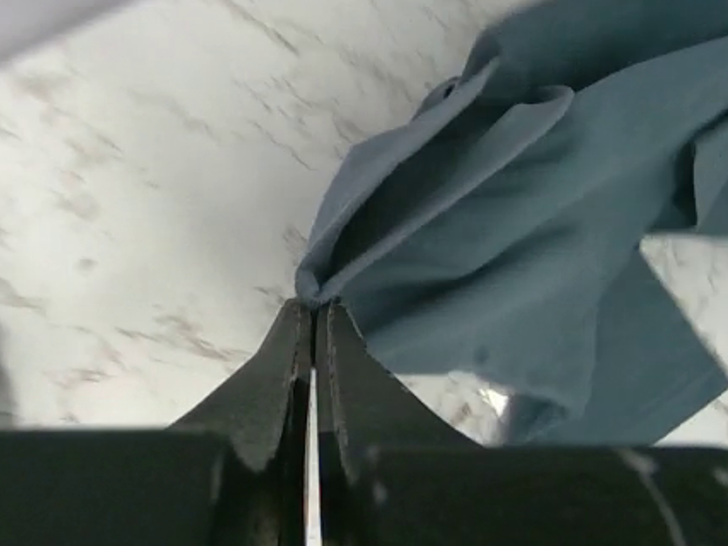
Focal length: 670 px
Measured in 3D, the distance from the spot at x=256, y=345 to the spot at x=79, y=343 is 128 mm.
Measured in 3D, the distance from the spot at x=321, y=17 to the spot at x=200, y=234 is 200 mm.
Measured in 3D, the distance from the spot at x=173, y=178 to the spot at x=224, y=69 is 96 mm.
Seen from the camera, the spot at x=79, y=343 lies at a depth of 473 mm.
The distance between the camera and the spot at x=321, y=17 comes out to 524 mm.
The spot at x=224, y=69 sits 510 mm from the camera.
The distance between the camera and the spot at x=173, y=178 comes out to 495 mm.
The camera depth at the spot at x=256, y=345 is 488 mm.
